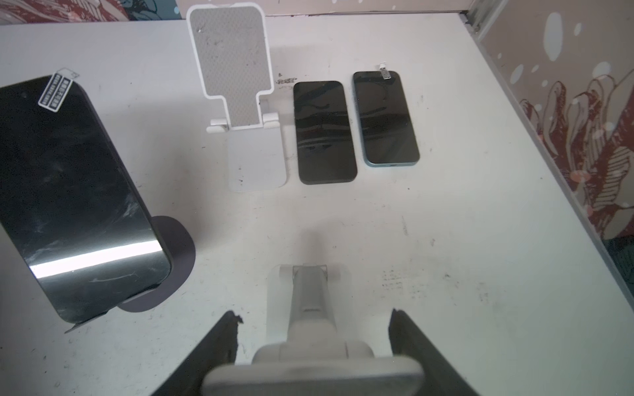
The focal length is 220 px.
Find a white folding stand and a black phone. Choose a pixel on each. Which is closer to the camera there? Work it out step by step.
White folding stand: pixel (228, 32), depth ≈ 19.3 cm
Black phone: pixel (327, 162), depth ≈ 27.2 cm
Depths: 19.3 < 27.2
Closer to the camera: white folding stand
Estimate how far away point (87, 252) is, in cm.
15.1
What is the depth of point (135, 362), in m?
0.191
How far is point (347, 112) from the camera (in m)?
0.299
